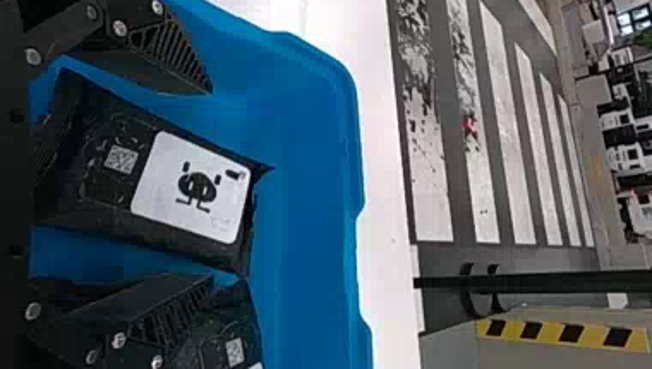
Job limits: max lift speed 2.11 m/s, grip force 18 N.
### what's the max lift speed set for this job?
The max lift speed is 2.11 m/s.

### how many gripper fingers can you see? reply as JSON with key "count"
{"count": 2}

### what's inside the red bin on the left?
The bin is blue, not red, and it holds black plastic packages.

### How much distance separates the camera from the point at x=72, y=193? Roughly is fine. Say it as you would aloud.
nineteen centimetres

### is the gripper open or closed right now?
The gripper is open, with its two fingers spread apart.

### How far away from the viewer does the point at x=455, y=30 sit? Roughly is fine. Say it as you would aloud.
two hundred seventy-two centimetres

### Find the depth of the point at x=495, y=170. Roughly is fine. Say it as you would aloud.
two hundred seventy-seven centimetres

### Find the depth of the black package near x=179, y=184. Roughly is fine. Say it as you would aloud.
twenty-three centimetres

